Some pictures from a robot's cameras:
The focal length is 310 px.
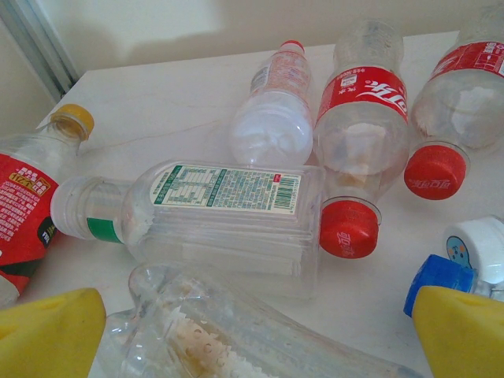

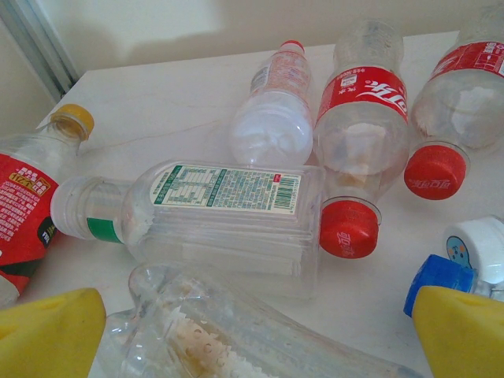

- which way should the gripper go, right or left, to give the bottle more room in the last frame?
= left
